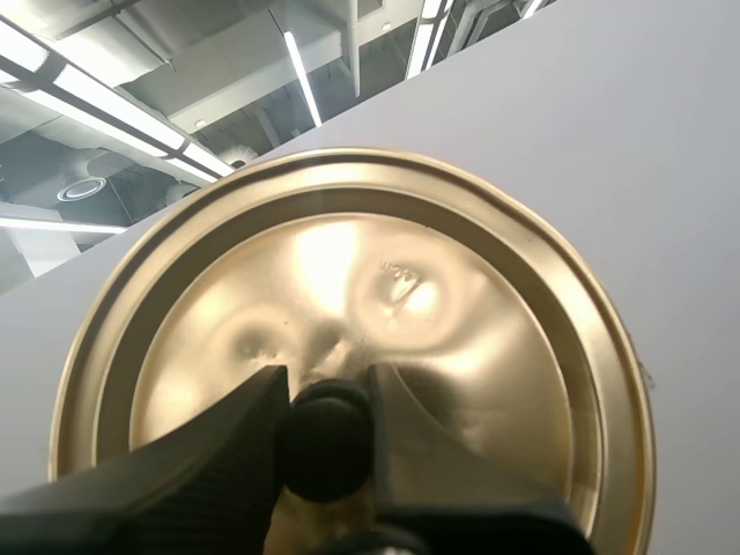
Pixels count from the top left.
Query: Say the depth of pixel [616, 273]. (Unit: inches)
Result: 12.5 in.
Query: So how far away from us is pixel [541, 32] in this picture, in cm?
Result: 36.8 cm.
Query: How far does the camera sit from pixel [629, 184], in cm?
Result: 33.4 cm.
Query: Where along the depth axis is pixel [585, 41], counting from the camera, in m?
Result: 0.364 m.
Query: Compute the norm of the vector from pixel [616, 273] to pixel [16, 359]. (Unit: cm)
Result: 42.1 cm.
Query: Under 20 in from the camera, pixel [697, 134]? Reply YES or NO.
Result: YES.
